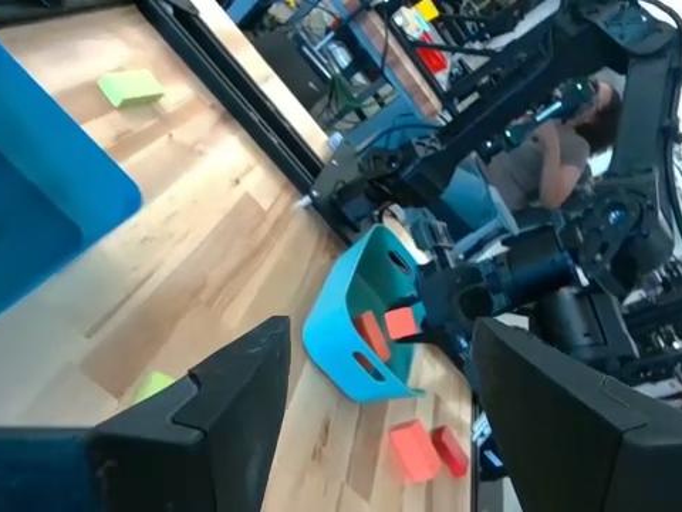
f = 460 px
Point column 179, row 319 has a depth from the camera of 15.5 in.
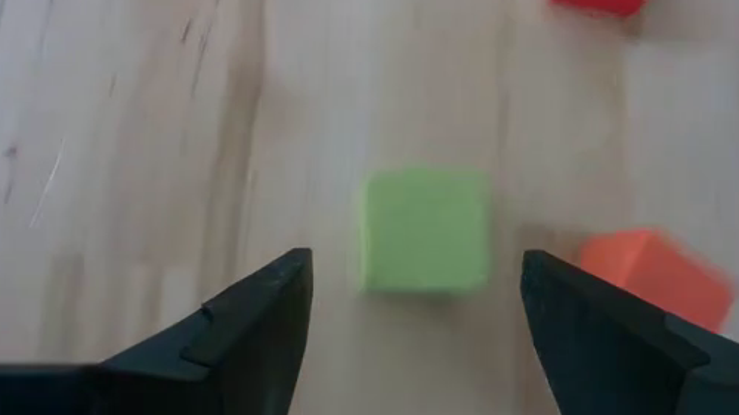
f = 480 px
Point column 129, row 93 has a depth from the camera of 5.8 in.
